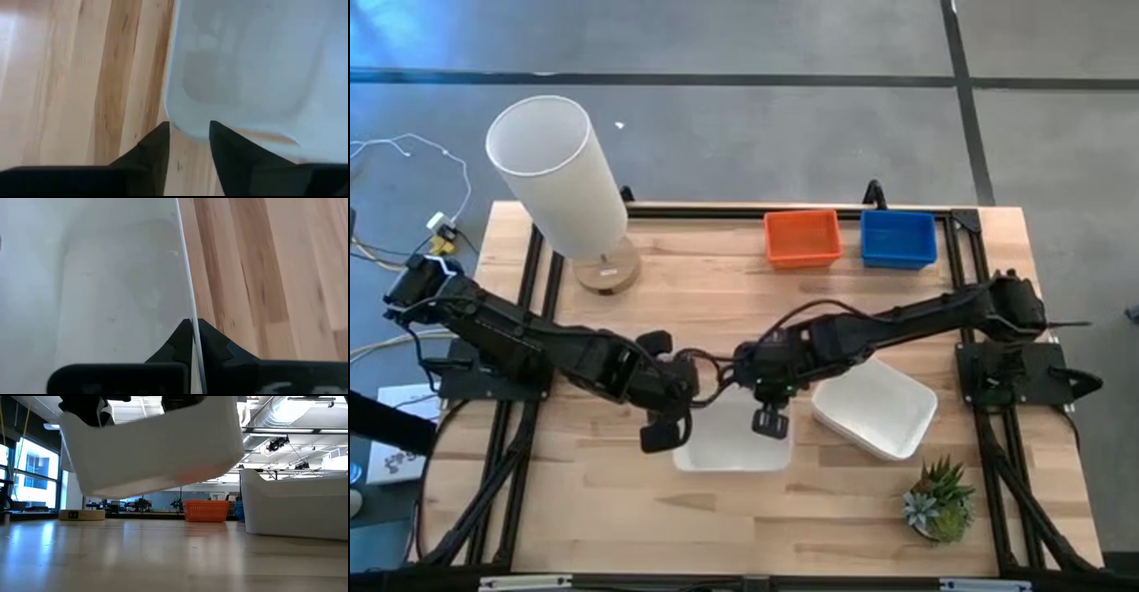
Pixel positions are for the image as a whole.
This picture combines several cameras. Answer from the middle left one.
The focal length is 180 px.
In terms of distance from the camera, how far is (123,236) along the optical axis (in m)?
0.242

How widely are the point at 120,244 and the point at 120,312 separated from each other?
0.303 feet

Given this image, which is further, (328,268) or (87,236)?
(87,236)

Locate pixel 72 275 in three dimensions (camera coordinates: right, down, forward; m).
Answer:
(-0.147, -0.030, 0.246)

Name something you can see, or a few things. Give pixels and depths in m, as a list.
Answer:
- white basket (104, 279): 0.239 m

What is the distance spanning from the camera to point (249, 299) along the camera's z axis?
8.62 inches

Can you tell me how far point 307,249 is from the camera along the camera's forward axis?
0.704 feet

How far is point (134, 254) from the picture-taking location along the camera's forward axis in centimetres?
23.7

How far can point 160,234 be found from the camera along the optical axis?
0.235m

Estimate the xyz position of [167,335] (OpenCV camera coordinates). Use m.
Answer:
(-0.012, 0.049, 0.224)

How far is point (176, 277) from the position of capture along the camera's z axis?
228mm

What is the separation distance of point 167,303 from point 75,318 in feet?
0.421

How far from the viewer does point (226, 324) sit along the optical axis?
22.1 cm

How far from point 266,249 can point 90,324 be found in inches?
9.77

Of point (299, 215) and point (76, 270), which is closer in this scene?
point (299, 215)

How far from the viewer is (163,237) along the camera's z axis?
9.23 inches

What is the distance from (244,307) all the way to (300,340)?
0.249ft
